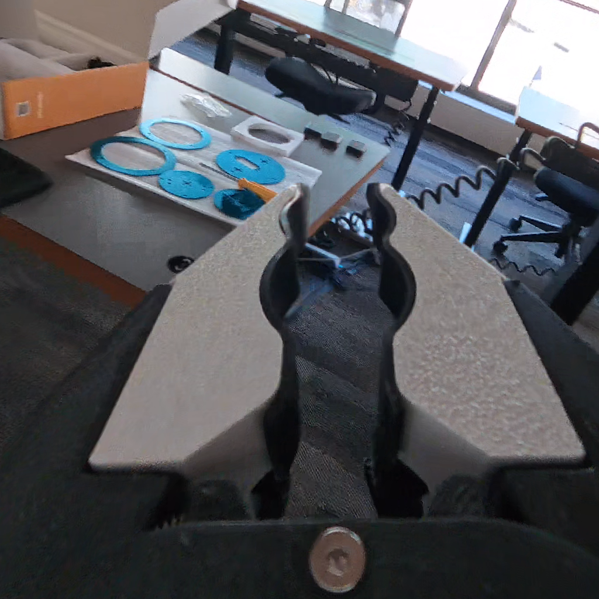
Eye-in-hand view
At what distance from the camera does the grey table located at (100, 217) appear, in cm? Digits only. 60.3
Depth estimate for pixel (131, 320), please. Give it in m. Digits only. 0.091
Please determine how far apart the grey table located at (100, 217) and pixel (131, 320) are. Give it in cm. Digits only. 56.6
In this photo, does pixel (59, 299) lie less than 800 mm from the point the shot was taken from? no
